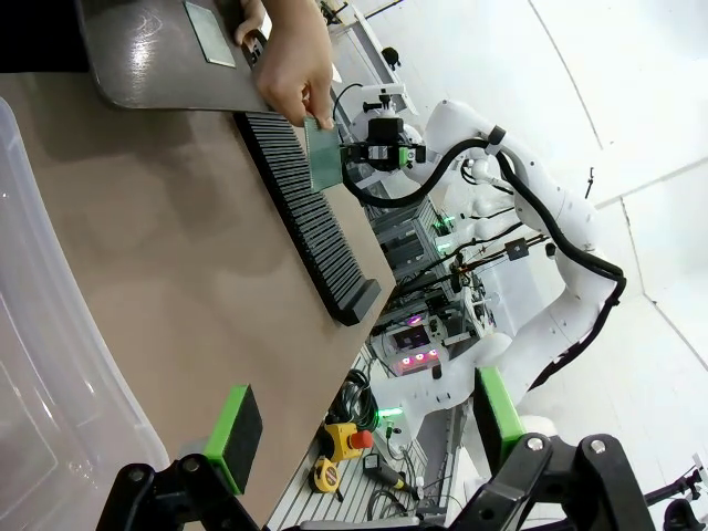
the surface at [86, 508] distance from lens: 238 mm.
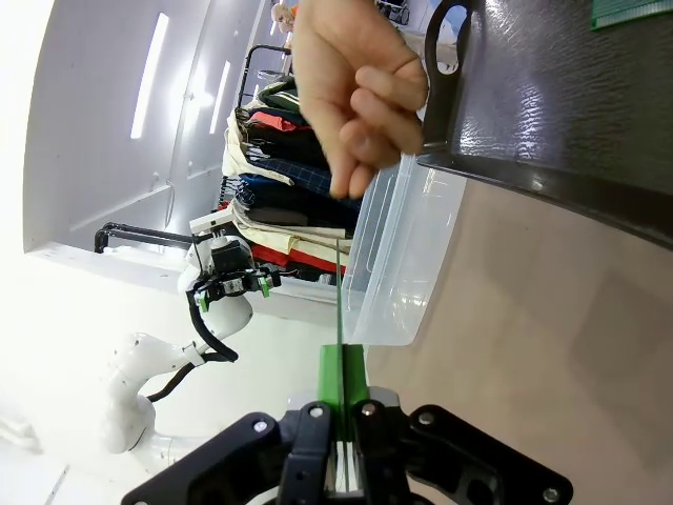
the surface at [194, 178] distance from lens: 4595 mm.
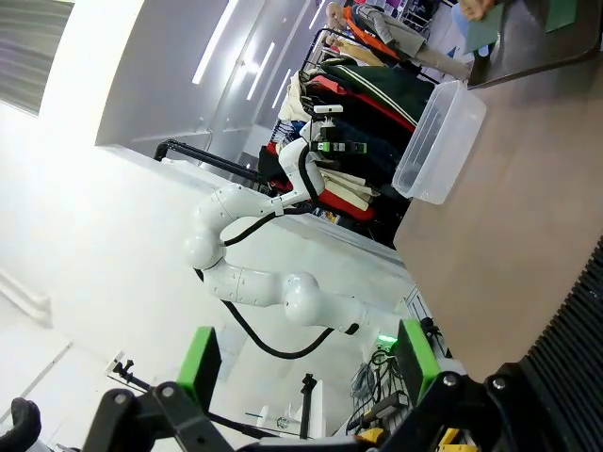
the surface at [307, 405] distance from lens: 1235 mm.
